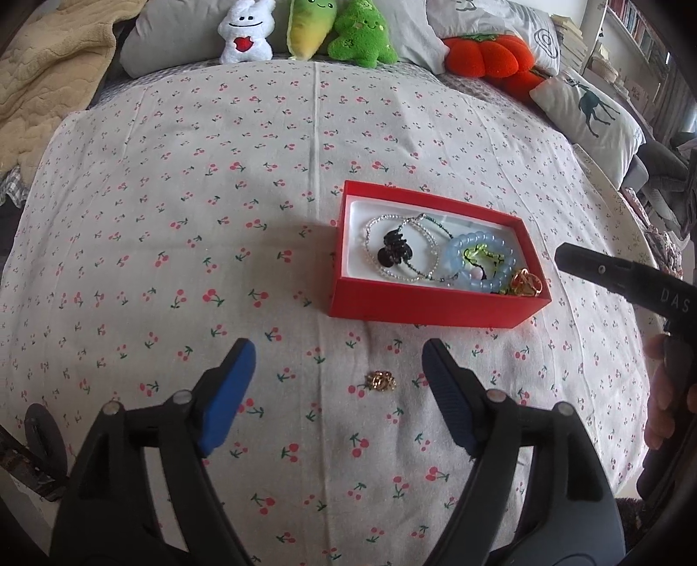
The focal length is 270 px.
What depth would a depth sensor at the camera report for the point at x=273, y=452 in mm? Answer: approximately 142 millimetres
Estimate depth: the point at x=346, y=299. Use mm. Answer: approximately 175 millimetres
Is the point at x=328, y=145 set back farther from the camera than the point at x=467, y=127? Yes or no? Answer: no
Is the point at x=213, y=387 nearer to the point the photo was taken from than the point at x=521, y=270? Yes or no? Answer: yes
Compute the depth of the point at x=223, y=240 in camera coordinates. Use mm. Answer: approximately 213 millimetres
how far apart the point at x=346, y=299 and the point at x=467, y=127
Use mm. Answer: approximately 381 millimetres
